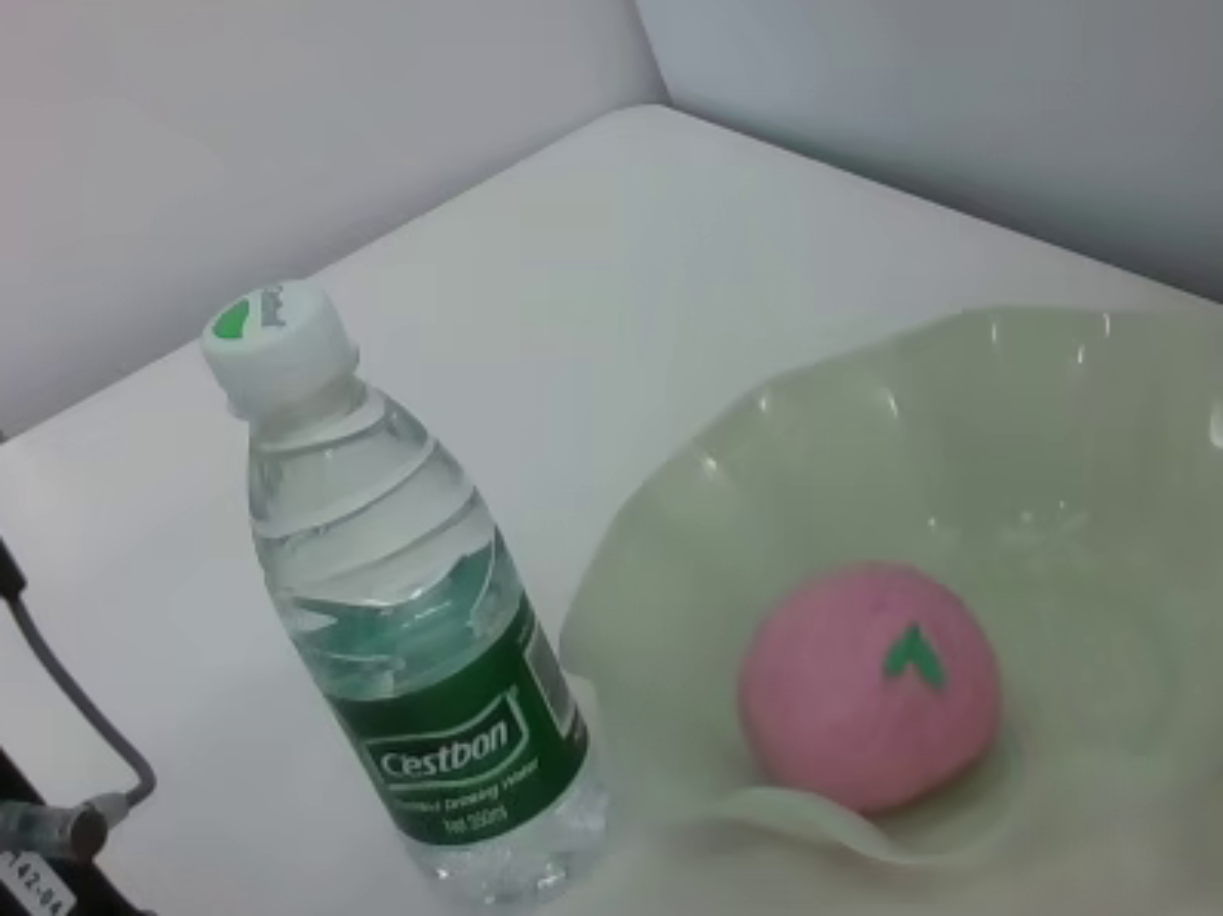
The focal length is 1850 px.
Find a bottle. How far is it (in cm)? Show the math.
Location: (388, 573)
Opposite edges: (295, 647), (501, 544)
Span in the image = √((501 − 295)² + (647 − 544)²) = 230 px
True span ≈ 5.7 cm
Distance from the camera = focal length × true span / span in the image = 1850 × 5.7 / 230 = 45.8 cm
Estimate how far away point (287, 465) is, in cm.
44.4
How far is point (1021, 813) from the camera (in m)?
0.47
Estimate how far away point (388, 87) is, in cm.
90.5
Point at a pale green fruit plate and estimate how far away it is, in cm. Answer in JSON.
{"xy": [1132, 487], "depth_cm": 53.6}
